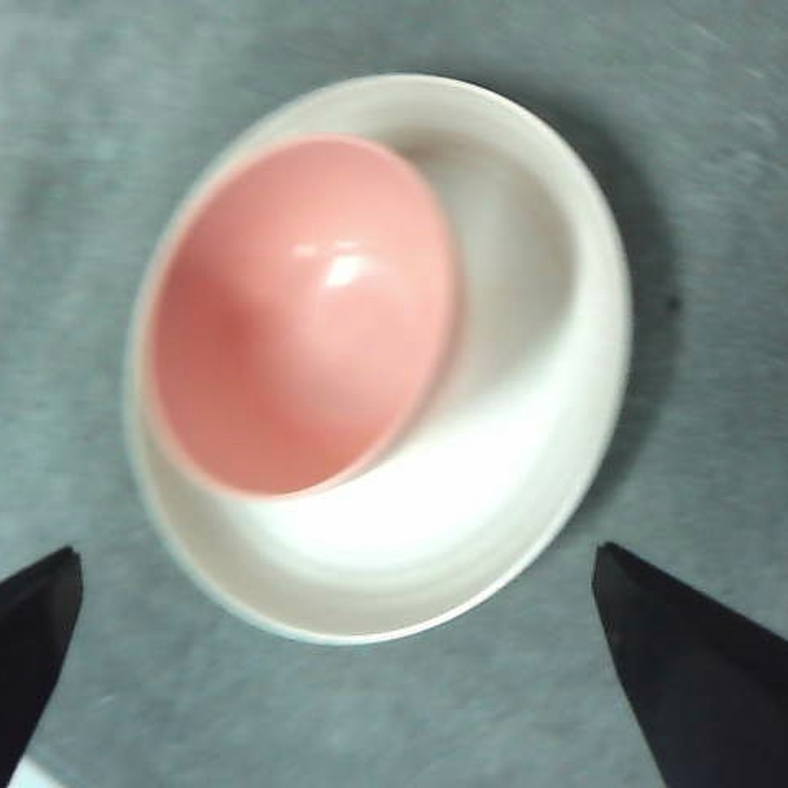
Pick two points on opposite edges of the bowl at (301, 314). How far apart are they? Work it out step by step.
Real size ≈ 11.9 cm
Opposite edges: (206, 471), (400, 159)
Size in pixels = √((400 - 206)² + (471 - 159)²) = 367 px
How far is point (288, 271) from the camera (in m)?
0.292
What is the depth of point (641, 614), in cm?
10.5
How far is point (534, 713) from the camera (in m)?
0.237
